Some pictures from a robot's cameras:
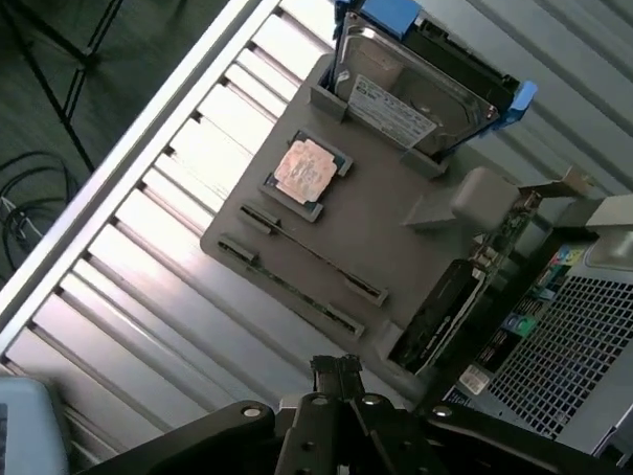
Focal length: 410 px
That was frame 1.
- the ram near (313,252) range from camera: 35.6 centimeters
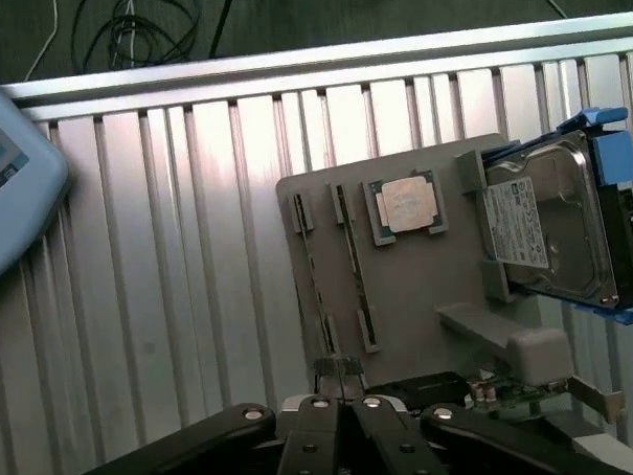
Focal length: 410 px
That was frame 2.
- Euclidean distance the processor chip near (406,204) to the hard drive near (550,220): 11.8 centimeters
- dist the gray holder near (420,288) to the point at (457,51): 21.7 centimeters
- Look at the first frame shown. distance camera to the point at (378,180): 36.4 centimeters
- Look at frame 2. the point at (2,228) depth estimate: 32.4 centimeters
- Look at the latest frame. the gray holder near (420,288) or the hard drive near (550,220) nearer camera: the hard drive
